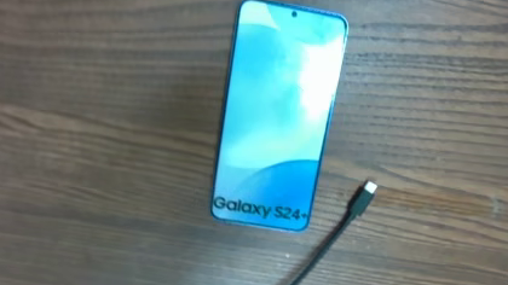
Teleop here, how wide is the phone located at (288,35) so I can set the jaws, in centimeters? 7.4 cm
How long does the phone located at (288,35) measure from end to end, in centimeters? 15.6 cm
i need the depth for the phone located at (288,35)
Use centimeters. 26.4 cm
